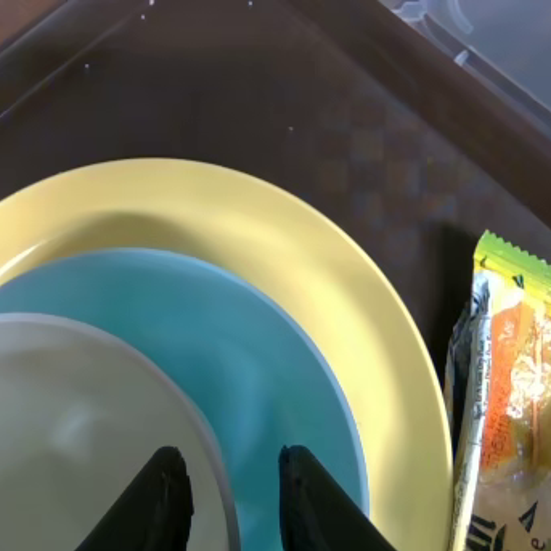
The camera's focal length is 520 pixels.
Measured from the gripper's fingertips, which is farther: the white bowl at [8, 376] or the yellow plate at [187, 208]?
yellow plate
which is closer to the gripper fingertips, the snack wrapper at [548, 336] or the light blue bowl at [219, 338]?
light blue bowl
